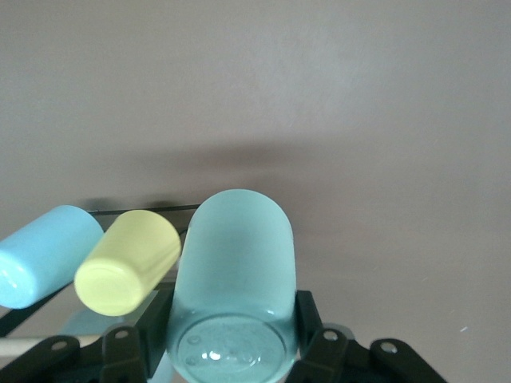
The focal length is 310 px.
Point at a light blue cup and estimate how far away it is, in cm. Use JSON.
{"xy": [44, 254], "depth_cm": 26.5}
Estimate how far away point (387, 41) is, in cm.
33.7
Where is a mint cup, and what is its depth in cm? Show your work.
Pixel: (233, 272)
Edge pixels: (175, 286), (295, 286)
Size in the image = 295 - 175 = 120 px
Real size ~ 5.4 cm
Depth = focal length * real size / size in the image = 310 * 5.4 / 120 = 13.9 cm
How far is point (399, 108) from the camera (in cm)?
35.5
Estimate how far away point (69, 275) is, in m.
0.28
